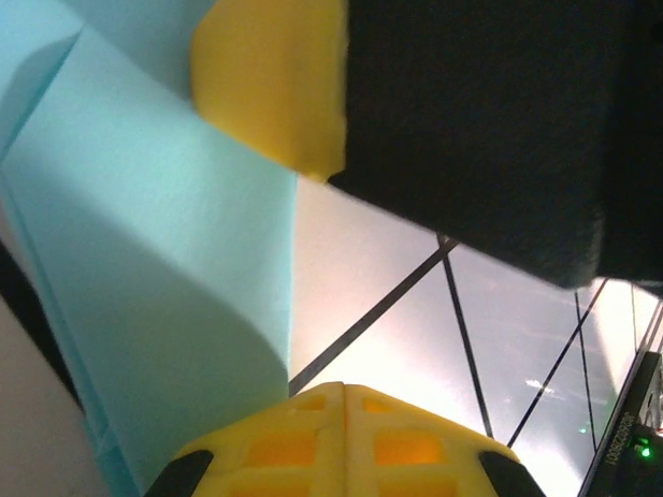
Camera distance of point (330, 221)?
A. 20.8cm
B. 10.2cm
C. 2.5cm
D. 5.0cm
B
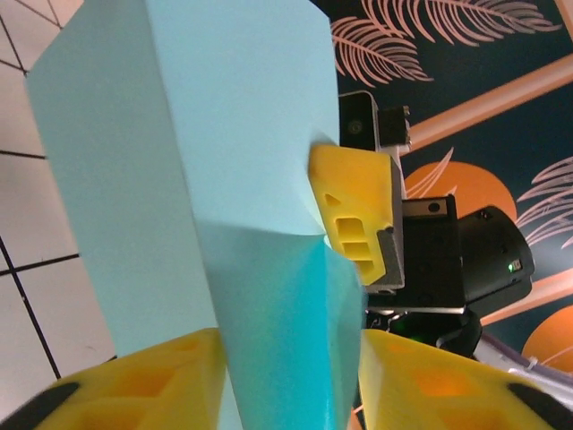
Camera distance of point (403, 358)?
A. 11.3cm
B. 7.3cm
B
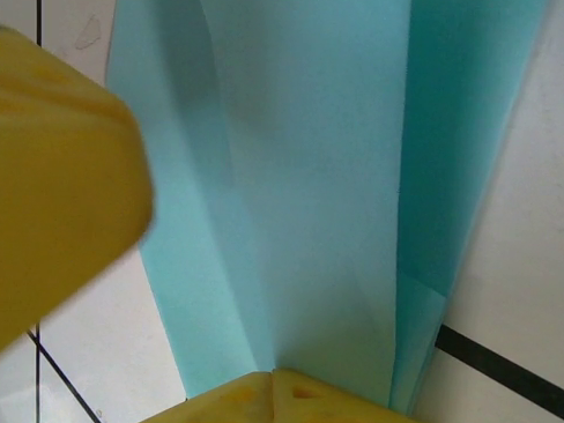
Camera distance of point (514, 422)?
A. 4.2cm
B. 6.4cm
B
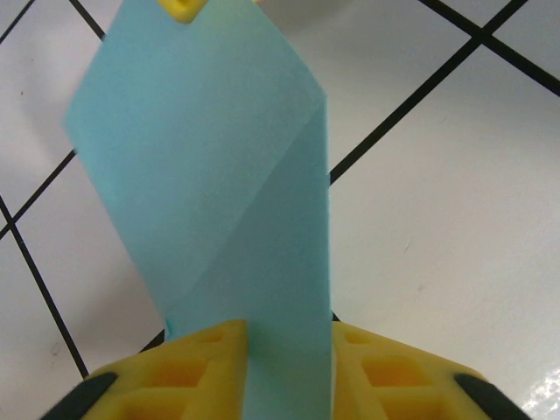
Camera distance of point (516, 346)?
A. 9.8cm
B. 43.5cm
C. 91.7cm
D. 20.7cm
A
